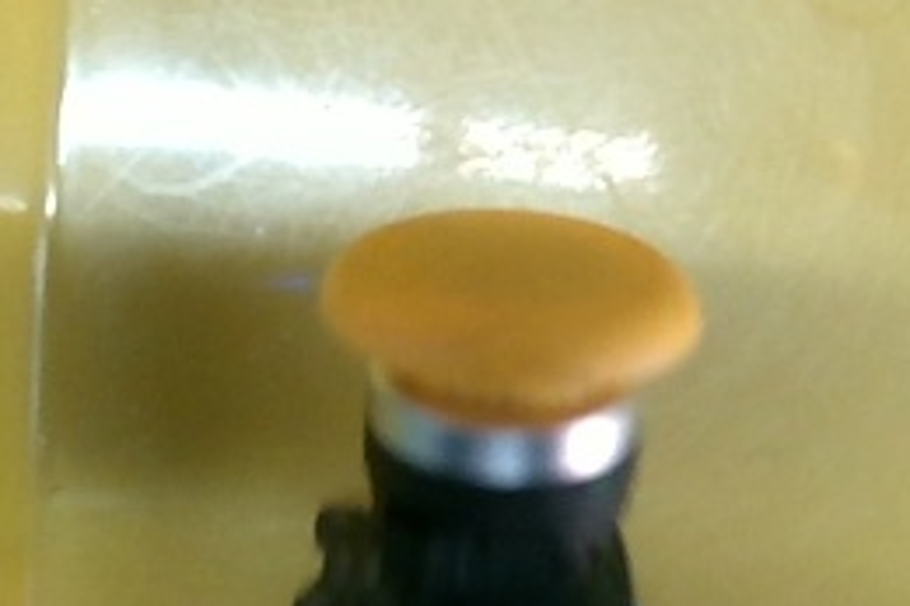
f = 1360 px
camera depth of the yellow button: 13.5 centimeters
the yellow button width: 3.9 centimeters
